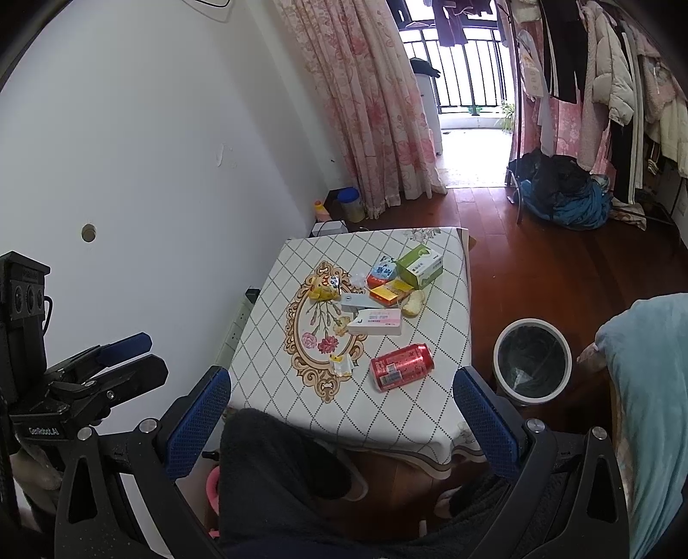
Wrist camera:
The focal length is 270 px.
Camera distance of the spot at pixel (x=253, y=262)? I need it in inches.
Somewhere near 40.2 in.
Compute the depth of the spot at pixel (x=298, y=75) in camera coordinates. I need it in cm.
Close to 109.2 cm.
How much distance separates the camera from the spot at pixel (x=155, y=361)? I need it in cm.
The spot at pixel (x=155, y=361) sits about 12.6 cm away.
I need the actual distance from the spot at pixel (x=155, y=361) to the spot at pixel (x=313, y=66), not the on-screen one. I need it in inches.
Somewhere around 52.6 in.
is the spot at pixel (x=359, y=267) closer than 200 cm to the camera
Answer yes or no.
Yes.
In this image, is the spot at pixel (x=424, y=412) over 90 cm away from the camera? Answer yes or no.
No.
